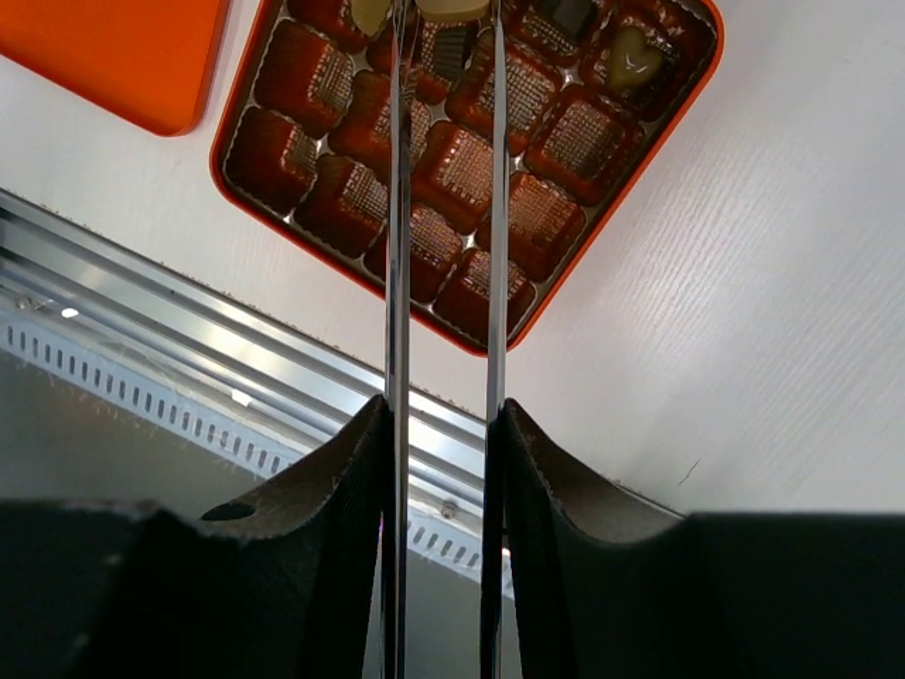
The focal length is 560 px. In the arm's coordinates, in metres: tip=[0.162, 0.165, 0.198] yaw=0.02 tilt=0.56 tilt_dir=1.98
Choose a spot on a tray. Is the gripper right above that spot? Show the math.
Tray: at (300, 156)
Where the gripper would land: (515, 275)
Gap right in the picture ≈ -0.130 m
Gap up in the picture ≈ 0.055 m
Picture right, in the arm's axes = (cos(yaw), sin(yaw)) = (cos(0.02), sin(0.02)) = (1.000, 0.020)
Picture up, in the arm's axes = (-sin(yaw), cos(yaw)) = (-0.020, 1.000)
Move = gap right × picture right + gap up × picture up = -0.130 × (1.000, 0.020) + 0.055 × (-0.020, 1.000) = (-0.131, 0.052) m
New position = tip + move = (0.162, 0.165) + (-0.131, 0.052) = (0.031, 0.217) m
Distance to move = √((-0.131)² + 0.052²) = 0.141 m
Lined up (within 0.02 m)? 0.141 ≥ 0.02, so no
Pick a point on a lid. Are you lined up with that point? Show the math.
Lid: at (139, 60)
Where the gripper would land: (515, 275)
Gap right in the picture ≈ -0.230 m
Gap up in the picture ≈ 0.107 m
Picture right, in the arm's axes = (cos(yaw), sin(yaw)) = (cos(0.02), sin(0.02)) = (1.000, 0.020)
Picture up, in the arm's axes = (-sin(yaw), cos(yaw)) = (-0.020, 1.000)
Move = gap right × picture right + gap up × picture up = -0.230 × (1.000, 0.020) + 0.107 × (-0.020, 1.000) = (-0.232, 0.102) m
New position = tip + move = (0.162, 0.165) + (-0.232, 0.102) = (-0.070, 0.267) m
Distance to move = √((-0.232)² + 0.102²) = 0.253 m
Lined up (within 0.02 m)? 0.253 ≥ 0.02, so no
